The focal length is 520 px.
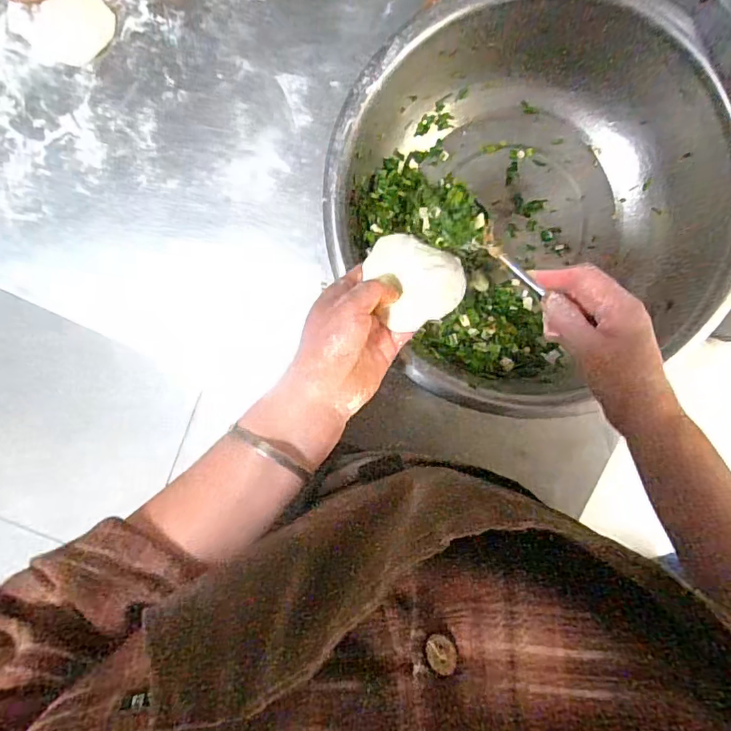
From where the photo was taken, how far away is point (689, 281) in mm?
460

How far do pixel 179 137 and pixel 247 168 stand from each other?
0.073 meters

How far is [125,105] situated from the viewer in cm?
51.1

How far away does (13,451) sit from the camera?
1.510 m

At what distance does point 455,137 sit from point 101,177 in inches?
13.93

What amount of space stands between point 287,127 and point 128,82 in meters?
0.161

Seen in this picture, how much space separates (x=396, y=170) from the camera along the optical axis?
19.38 inches

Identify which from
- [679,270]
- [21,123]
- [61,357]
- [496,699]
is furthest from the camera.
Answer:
[61,357]

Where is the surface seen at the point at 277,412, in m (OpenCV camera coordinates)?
(-0.055, 0.029, 0.323)

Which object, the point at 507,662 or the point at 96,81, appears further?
the point at 96,81

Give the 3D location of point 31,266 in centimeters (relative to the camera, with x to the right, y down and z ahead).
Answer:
(-33.9, -10.1, 53.0)

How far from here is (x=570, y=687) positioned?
162mm

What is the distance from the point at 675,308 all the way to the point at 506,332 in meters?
0.149

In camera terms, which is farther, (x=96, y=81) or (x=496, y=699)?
(x=96, y=81)

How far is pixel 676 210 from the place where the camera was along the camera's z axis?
1.535ft

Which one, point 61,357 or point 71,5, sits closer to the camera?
point 71,5

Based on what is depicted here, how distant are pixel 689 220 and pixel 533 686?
17.29 inches

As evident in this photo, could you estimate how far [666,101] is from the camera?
1.456 feet

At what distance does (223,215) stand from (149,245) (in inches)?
3.33

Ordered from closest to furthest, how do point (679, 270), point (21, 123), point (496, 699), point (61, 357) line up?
point (496, 699), point (679, 270), point (21, 123), point (61, 357)

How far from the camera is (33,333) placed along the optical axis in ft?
4.952

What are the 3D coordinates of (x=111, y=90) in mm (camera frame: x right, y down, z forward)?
(-247, -268, 508)

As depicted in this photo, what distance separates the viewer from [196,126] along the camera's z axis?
0.512m
